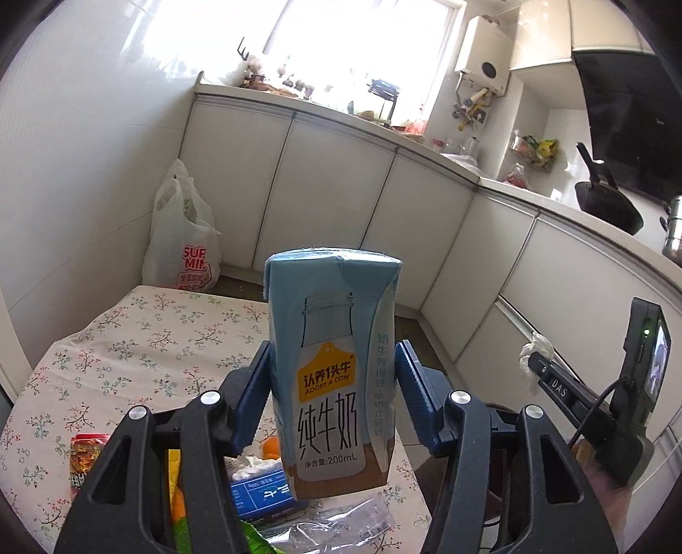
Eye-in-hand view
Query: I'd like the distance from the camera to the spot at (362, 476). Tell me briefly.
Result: The spot at (362, 476) is at a depth of 3.5 in.
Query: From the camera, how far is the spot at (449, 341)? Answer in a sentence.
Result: From the viewpoint of this photo, the spot at (449, 341) is 38.4 in away.
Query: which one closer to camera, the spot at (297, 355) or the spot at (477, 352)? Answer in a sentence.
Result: Between the spot at (297, 355) and the spot at (477, 352), the one more in the foreground is the spot at (297, 355).
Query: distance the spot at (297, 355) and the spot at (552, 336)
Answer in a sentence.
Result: The real-world distance between the spot at (297, 355) and the spot at (552, 336) is approximately 29.6 in.
